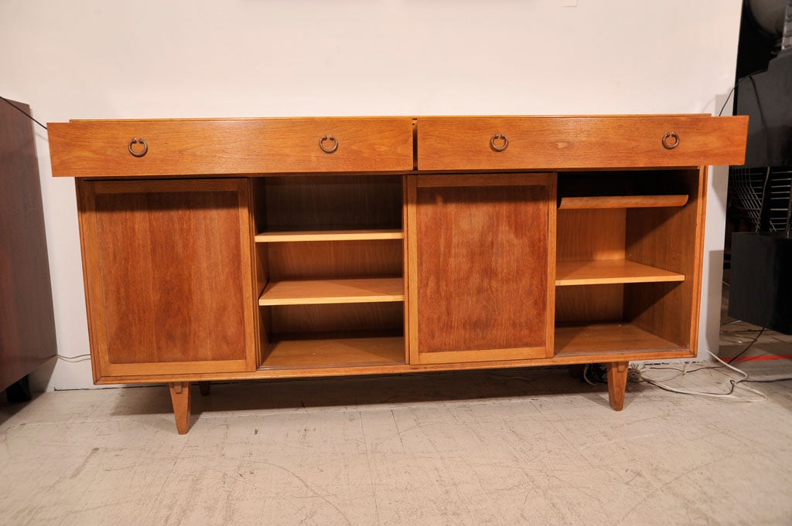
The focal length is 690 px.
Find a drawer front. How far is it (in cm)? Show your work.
Pixel: (230, 145)
Endpoints: (52, 149), (410, 145)
Apparent size = √((410 − 52)² + (149 − 145)²) = 358 px
Physical size ≈ 91.4 cm
Distance = focal length × physical size / apparent size = 690 × 91.4 / 358 = 176.2 cm
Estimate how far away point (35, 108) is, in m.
2.23
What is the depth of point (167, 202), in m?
1.88
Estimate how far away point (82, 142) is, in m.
1.74
